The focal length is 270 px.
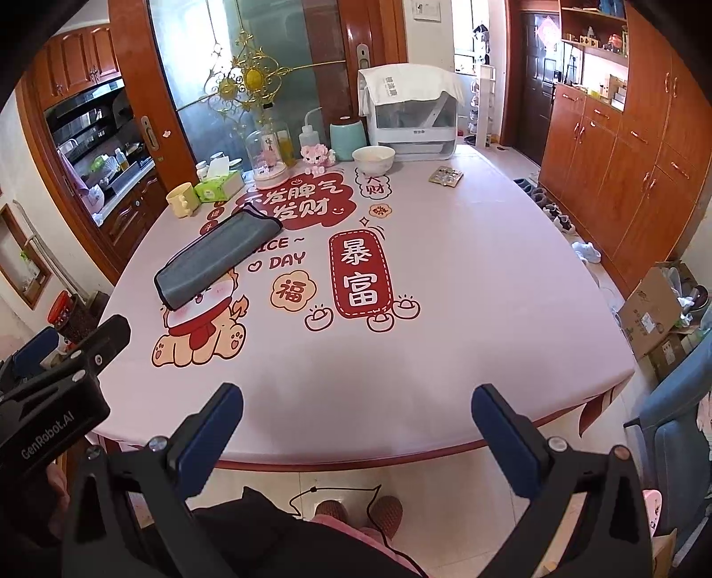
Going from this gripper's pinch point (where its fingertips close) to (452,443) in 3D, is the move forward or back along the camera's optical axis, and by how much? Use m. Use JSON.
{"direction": "forward", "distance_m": 0.159}

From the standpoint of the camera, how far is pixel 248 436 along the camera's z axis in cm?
31.2

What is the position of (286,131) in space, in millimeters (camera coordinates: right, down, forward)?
(-227, -559, 724)

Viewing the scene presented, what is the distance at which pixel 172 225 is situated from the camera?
68.4cm

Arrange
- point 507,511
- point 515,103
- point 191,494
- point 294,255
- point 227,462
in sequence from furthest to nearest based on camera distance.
1. point 515,103
2. point 507,511
3. point 294,255
4. point 227,462
5. point 191,494

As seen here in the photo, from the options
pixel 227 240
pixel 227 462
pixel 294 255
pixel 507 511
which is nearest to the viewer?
pixel 227 462

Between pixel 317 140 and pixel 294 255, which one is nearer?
pixel 294 255

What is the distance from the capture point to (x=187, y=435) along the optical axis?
7.1cm

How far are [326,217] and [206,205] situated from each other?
44.3 cm

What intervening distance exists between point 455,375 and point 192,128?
3.562 feet

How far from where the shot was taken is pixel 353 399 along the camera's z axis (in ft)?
1.097

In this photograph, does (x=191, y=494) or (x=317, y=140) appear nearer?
(x=191, y=494)

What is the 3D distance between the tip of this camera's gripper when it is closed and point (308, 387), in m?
0.243

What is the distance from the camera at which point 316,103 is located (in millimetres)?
710

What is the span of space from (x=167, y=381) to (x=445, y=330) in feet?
1.508

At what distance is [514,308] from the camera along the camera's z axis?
38.9cm

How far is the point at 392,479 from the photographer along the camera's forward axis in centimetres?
86.4

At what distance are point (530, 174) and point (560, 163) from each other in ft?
2.404

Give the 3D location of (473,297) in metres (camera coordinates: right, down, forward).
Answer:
(0.187, -0.013, 0.410)

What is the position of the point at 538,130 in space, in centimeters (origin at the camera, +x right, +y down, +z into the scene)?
(205.2, -198.9, 208.8)

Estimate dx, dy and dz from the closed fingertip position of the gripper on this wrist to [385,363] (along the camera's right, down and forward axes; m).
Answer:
(0.037, 0.042, 0.231)

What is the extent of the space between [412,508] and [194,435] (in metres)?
1.032

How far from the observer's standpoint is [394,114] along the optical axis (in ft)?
1.987

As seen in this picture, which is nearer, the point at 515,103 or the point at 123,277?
the point at 123,277

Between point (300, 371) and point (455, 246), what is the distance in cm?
35.3

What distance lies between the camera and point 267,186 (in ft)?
2.317

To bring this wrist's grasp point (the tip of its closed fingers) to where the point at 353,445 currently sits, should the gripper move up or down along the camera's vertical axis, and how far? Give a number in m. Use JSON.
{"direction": "down", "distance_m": 0.134}
